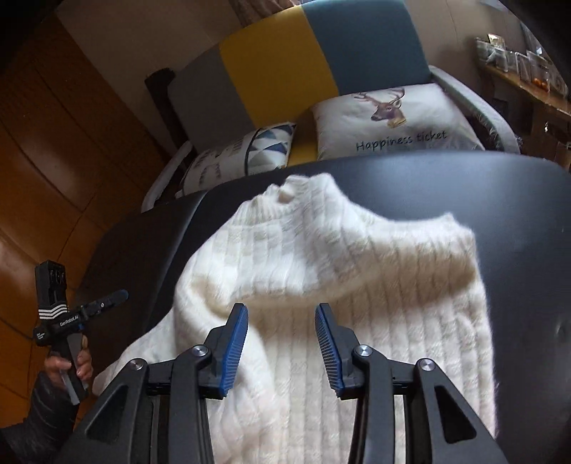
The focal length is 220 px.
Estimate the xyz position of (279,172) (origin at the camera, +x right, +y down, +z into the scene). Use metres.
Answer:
(-0.003, -0.146, 0.405)

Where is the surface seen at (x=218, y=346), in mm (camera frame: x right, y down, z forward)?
(-26, 41, 83)

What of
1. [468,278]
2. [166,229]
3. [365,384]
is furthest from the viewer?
[166,229]

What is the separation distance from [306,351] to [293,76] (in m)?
0.846

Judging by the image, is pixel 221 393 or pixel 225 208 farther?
pixel 225 208

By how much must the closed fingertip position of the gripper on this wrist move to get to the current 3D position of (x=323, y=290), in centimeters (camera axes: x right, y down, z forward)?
(3.5, 0.0, 5.4)

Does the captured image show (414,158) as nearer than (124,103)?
Yes

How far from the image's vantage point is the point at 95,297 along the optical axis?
53.5 cm

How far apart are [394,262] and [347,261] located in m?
0.041

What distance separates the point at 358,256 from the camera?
6.81 inches

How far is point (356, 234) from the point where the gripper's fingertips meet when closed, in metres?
0.092

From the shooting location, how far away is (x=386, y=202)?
0.266 meters

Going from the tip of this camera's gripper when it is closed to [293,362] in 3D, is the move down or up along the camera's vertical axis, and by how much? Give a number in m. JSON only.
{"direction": "down", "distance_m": 0.077}

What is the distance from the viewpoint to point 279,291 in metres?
0.192

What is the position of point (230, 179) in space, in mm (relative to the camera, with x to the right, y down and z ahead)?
(-172, -233, 707)

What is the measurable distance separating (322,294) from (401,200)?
179 mm

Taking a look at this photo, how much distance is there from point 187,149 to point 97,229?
0.694 metres

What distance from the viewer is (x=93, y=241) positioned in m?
0.897

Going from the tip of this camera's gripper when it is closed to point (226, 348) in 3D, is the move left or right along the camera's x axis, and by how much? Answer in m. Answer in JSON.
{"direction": "left", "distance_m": 0.024}

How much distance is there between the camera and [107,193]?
96.6 cm

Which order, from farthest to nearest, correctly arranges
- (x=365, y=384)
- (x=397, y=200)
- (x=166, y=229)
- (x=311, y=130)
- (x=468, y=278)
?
(x=311, y=130) > (x=166, y=229) > (x=397, y=200) > (x=468, y=278) > (x=365, y=384)

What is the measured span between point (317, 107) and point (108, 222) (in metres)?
1.237

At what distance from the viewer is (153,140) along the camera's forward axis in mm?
1222

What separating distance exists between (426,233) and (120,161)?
1.509 m

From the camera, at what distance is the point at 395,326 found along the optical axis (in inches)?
6.89

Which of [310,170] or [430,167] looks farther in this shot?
[310,170]

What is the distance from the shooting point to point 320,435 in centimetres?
14.3
